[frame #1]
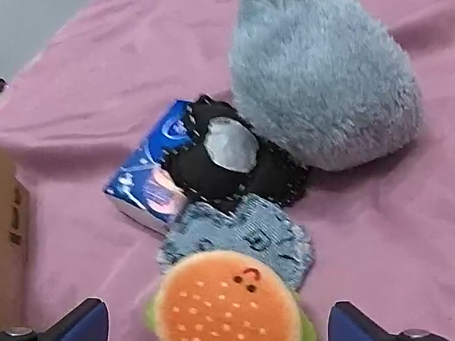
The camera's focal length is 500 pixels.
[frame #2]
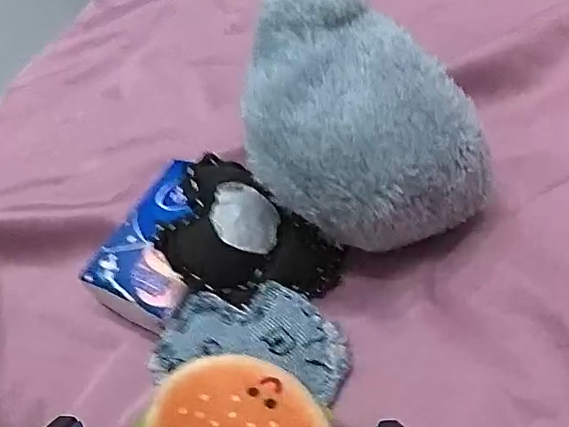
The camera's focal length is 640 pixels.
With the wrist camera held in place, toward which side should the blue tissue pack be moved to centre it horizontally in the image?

right

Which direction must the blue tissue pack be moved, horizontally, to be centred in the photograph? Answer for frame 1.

right

